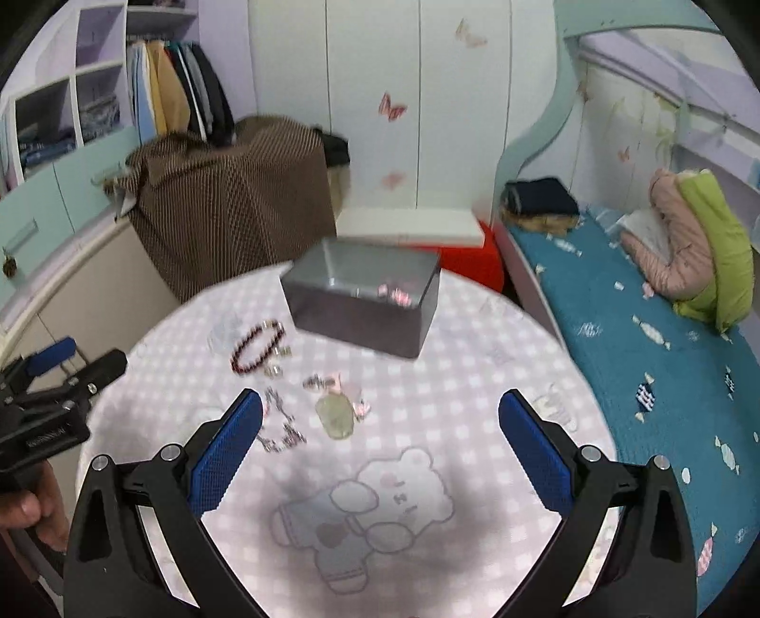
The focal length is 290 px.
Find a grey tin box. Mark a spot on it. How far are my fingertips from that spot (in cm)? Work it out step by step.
Where the fingertips would meet: at (382, 390), depth ≈ 12.9 cm
Grey tin box: at (331, 288), depth ≈ 25.8 cm
Forward = object depth - fingertip depth = 25.8 - 12.9 = 12.9 cm
Right of the fingertips ≈ -4.4 cm
Down from the fingertips ≈ -5.5 cm
Total distance = √(forward² + right² + down²) = √(12.9² + (-4.4)² + (-5.5)²) = 14.7 cm
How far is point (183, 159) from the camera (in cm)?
64.2
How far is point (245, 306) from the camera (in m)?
0.354
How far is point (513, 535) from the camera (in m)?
0.145
